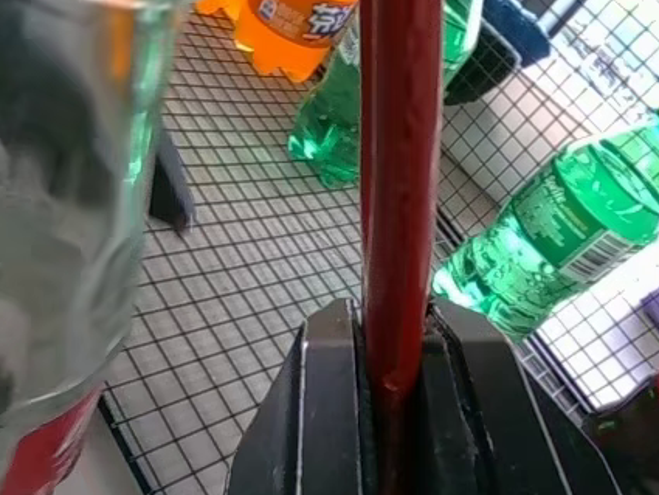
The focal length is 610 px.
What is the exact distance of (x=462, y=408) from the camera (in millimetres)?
68

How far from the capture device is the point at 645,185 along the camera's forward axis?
274 mm

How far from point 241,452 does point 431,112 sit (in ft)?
0.133

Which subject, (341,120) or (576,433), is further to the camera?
(341,120)

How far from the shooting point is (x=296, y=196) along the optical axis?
33.0cm

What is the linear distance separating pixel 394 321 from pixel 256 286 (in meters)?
0.198

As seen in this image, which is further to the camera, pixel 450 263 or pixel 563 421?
pixel 450 263

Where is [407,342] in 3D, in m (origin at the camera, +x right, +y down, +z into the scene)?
(0.009, 0.011, 0.069)

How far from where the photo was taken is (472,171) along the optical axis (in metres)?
0.462

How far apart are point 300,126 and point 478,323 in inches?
10.72

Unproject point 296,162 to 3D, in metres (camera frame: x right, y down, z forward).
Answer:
(-0.019, -0.049, 0.353)

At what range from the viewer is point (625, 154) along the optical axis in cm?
27.8

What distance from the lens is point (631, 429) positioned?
0.300 metres

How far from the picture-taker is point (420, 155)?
2.44 inches

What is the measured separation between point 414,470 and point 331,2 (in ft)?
1.037

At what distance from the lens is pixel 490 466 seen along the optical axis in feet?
0.201

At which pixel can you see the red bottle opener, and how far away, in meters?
(399, 123), 0.061 meters
